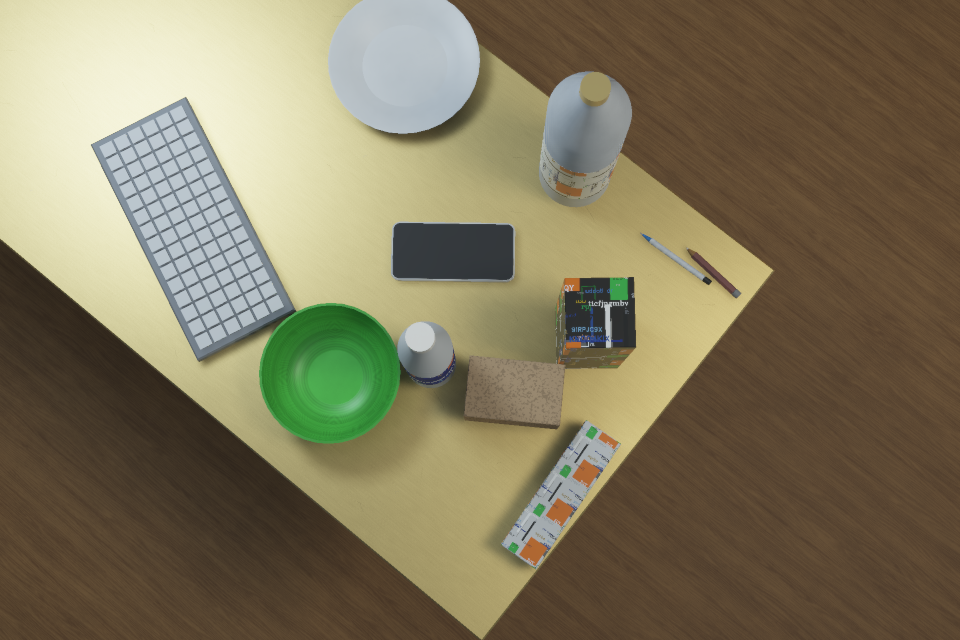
1. distance from camera to the box at (514, 392) in feet? Tell me briefly.
The box at (514, 392) sits 4.6ft from the camera.
2. what depth is the pencil at (714, 273) at
I need it in feet. Answer in a sentence.
In camera coordinates, the pencil at (714, 273) has a depth of 4.9ft.
3. Which is nearest the camera out of the point at (236, 441) and the point at (719, 292)? Answer in a sentence.
For the point at (236, 441) versus the point at (719, 292), closer to the camera is the point at (719, 292).
4. Find the distance between the point at (5, 88) and the camera. I need it in feet. Answer in a sentence.
In camera coordinates, the point at (5, 88) has a depth of 5.0ft.
5. Depth to the point at (297, 347), please. I need it in feet. Tell me briefly.
The point at (297, 347) appears at a camera distance of 4.8ft.
